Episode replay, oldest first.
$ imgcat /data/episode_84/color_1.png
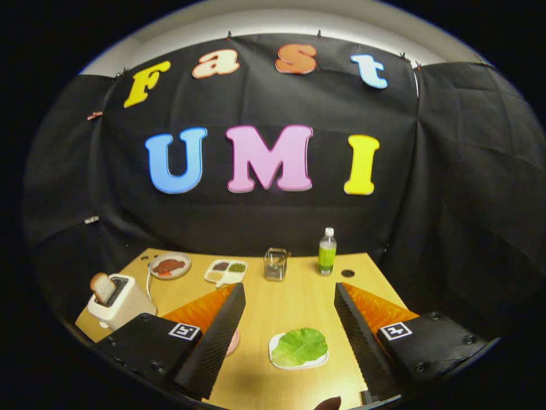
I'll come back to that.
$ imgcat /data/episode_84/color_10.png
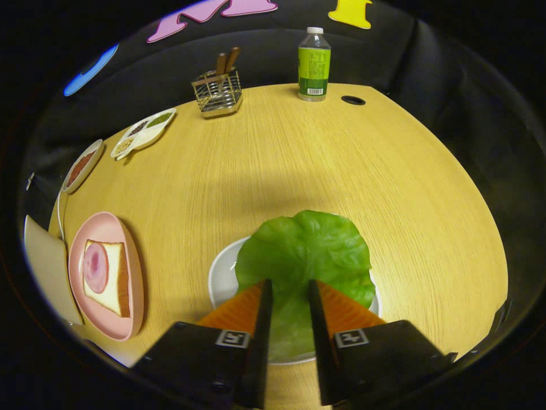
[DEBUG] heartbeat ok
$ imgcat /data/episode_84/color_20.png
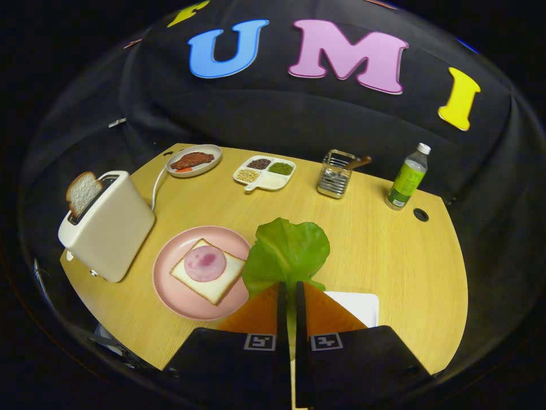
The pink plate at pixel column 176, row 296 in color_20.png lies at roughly 26.7 cm from the camera.
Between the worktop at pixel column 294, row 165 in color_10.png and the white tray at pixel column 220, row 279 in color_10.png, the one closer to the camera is the white tray.
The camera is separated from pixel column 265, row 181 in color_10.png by 23.3 cm.
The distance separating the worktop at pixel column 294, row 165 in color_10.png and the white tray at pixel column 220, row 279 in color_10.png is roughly 18.3 cm.
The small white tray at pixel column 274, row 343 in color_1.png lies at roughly 34.7 cm from the camera.
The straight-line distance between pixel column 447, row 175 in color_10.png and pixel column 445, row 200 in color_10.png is 7.0 cm.
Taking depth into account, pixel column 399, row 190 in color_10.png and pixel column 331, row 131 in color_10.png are 15.5 cm apart.
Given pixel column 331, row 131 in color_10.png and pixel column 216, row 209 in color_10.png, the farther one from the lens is pixel column 331, row 131 in color_10.png.
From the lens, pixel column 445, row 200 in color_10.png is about 18.8 cm away.
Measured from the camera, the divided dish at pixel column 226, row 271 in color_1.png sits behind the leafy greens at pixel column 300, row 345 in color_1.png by 35.2 cm.
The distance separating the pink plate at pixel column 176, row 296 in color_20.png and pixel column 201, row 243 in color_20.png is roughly 13.1 cm.
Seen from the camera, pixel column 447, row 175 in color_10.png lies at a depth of 21.1 cm.
